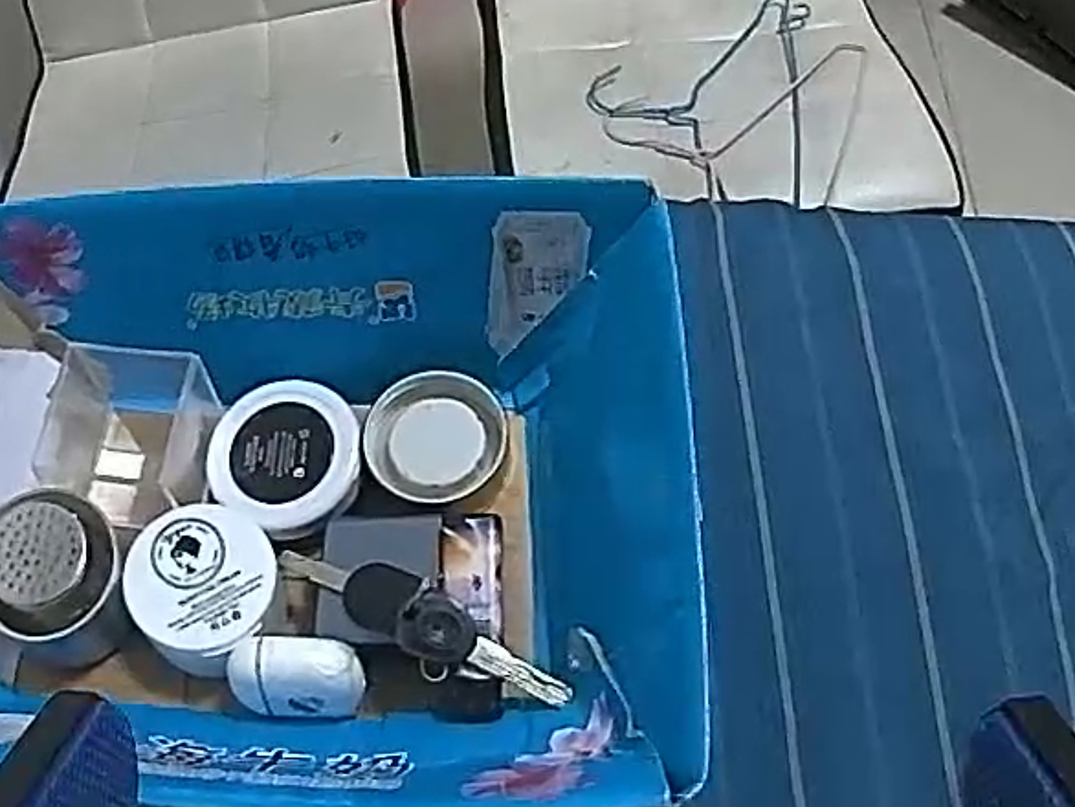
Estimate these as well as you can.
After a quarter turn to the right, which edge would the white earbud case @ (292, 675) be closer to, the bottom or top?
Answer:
Top
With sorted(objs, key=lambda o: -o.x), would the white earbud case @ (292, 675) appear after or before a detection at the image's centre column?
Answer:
After
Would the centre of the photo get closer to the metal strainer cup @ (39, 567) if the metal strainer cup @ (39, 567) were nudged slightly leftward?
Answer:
No
